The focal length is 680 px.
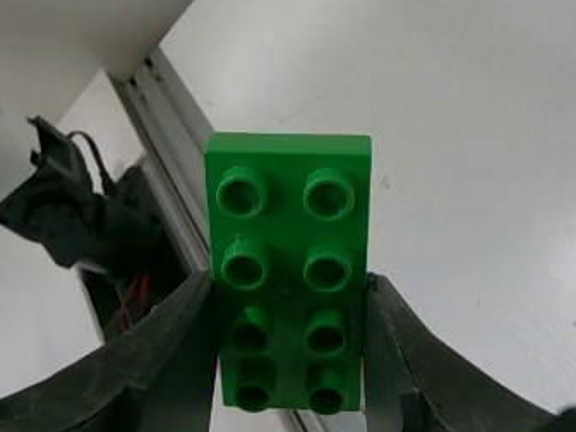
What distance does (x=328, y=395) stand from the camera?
14.9 centimetres

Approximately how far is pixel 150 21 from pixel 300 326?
2.308 feet

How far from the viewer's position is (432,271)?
407 mm

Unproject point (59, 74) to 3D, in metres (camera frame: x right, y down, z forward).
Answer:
(-0.262, -0.162, 0.778)

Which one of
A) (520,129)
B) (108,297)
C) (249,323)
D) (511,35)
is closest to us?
(249,323)

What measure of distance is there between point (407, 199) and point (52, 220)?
260 millimetres

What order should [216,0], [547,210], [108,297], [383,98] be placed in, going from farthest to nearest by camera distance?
1. [216,0]
2. [108,297]
3. [383,98]
4. [547,210]

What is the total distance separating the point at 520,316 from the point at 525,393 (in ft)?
0.13

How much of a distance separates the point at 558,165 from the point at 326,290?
0.29 meters

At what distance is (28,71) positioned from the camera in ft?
2.50

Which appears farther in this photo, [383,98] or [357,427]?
[383,98]

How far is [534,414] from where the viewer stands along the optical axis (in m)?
0.07

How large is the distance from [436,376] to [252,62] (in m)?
0.56

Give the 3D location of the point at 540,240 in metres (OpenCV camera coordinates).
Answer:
(0.140, 0.014, 0.367)

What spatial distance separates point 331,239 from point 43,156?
40.9 centimetres

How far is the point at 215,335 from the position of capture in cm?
14.0

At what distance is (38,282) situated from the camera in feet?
2.35

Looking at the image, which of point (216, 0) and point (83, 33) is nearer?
point (216, 0)

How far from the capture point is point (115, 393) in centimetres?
8.3

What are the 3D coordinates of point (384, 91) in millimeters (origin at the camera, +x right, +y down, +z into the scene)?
(71, -91, 491)

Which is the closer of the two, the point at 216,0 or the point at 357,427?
the point at 357,427

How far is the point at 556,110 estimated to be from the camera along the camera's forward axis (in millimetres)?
391

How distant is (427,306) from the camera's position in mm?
400
